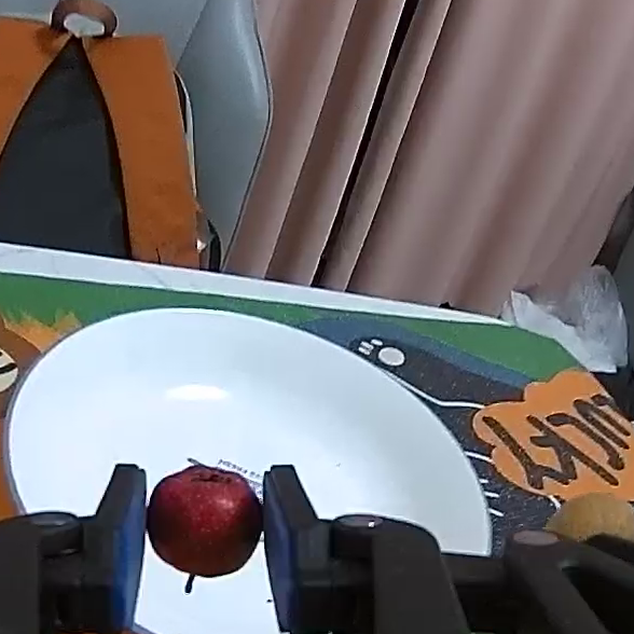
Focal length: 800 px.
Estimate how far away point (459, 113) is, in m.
1.652
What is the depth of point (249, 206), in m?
1.727
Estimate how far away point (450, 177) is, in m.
1.748
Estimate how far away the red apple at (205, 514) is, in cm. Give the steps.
Actual size ≈ 2.0 cm
Edge pixels: (194, 577), (214, 467)
Apparent size = sqrt((214 - 194)^2 + (577 - 467)^2) = 112 px
Distance = focal length * actual size / apparent size = 800 * 2.0 / 112 = 14.3 cm
